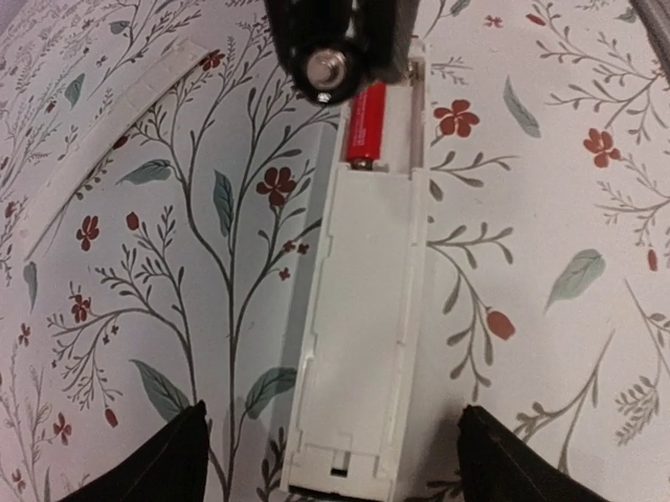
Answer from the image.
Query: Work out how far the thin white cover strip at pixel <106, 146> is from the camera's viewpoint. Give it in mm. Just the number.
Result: 153
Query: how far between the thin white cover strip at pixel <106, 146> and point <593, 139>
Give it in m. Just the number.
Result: 0.225
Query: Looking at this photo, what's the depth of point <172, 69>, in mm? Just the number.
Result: 160
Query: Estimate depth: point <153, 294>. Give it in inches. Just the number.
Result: 4.9
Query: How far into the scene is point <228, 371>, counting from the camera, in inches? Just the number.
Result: 4.4
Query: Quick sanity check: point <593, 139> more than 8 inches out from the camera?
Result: no
